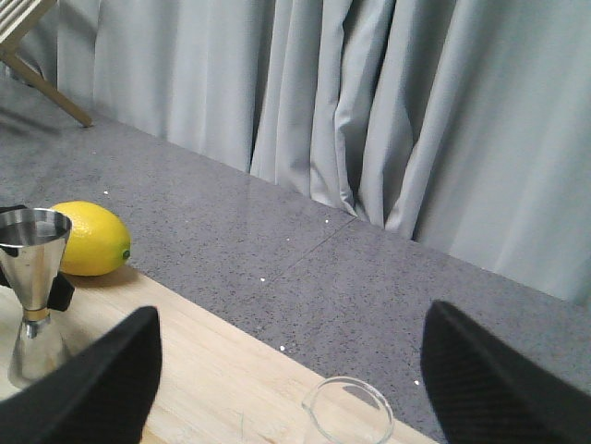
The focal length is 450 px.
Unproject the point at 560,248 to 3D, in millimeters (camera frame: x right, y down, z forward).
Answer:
(313, 43, 545)

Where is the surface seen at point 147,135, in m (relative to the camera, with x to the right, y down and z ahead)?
(-0.280, -0.141, 0.839)

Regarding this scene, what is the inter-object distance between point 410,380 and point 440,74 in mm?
352

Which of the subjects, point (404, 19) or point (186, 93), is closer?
point (404, 19)

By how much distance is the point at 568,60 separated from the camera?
489 mm

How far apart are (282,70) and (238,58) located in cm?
8.6

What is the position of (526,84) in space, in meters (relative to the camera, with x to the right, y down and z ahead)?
(0.264, -0.147, 0.528)

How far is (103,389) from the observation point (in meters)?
0.08

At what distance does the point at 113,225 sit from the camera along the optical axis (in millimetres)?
400

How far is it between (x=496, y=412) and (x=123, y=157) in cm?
73.2

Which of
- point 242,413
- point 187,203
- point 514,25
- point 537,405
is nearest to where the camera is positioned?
point 537,405

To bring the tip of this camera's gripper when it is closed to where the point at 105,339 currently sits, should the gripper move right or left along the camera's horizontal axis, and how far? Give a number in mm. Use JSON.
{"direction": "left", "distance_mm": 40}

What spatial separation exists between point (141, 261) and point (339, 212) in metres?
0.30

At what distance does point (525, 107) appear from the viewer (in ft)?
1.76

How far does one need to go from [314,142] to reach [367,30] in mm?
175

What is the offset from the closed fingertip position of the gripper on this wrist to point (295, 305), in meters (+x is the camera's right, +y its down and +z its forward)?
(-0.004, 0.063, 0.343)

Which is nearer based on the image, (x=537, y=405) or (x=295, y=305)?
(x=537, y=405)

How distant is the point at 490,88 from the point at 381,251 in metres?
0.24

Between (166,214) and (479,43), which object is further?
(166,214)

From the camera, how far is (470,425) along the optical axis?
91 mm

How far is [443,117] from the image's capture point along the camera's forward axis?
0.56 meters

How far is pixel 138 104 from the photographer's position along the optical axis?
0.84 meters

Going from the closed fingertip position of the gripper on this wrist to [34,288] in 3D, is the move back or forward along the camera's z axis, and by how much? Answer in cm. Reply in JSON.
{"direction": "forward", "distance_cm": 15.9}

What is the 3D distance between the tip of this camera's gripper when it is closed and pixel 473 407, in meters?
0.04

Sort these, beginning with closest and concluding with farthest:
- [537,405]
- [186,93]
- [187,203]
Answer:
[537,405] → [187,203] → [186,93]

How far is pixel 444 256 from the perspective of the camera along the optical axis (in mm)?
608

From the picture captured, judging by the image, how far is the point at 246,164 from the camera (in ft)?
2.49
